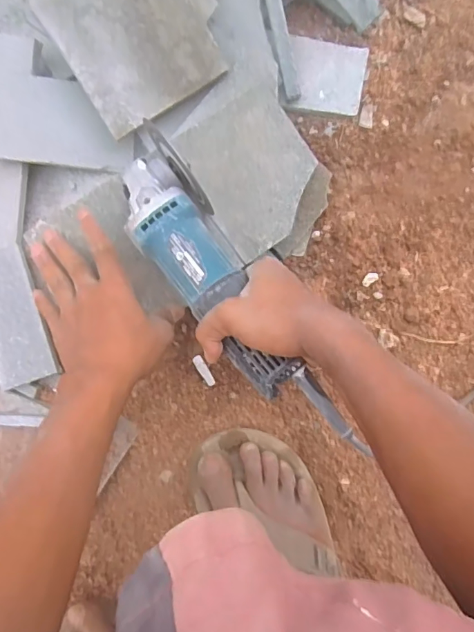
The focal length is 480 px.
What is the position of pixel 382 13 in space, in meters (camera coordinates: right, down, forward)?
(0.175, -0.364, 0.574)

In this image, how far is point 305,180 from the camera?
0.507 metres

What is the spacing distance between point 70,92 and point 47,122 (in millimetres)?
46

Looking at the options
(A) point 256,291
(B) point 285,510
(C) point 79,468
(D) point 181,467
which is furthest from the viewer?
(D) point 181,467

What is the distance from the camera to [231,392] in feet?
1.722

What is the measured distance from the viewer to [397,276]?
0.535 m

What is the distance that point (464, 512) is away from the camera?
0.827ft

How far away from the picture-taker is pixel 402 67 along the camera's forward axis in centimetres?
56.0

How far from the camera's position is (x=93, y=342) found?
1.287 ft

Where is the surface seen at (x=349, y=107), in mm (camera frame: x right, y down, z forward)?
(131, -243, 555)

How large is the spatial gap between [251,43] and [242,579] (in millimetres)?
569

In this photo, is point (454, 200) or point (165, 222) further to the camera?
point (454, 200)

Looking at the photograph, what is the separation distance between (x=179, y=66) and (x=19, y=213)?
239 mm

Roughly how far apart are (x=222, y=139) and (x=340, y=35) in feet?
0.751

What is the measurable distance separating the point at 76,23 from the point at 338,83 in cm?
29.1

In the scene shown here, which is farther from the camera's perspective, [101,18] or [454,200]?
[454,200]

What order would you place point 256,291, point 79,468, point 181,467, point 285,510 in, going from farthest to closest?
point 181,467 > point 285,510 > point 256,291 > point 79,468

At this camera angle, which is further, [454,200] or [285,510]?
[454,200]

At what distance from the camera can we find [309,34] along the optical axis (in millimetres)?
588

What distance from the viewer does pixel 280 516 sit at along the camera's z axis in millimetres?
470

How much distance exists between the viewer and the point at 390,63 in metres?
0.562

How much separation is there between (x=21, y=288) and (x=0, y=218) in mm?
85

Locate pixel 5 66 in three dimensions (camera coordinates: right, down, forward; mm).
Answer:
(-253, -273, 521)
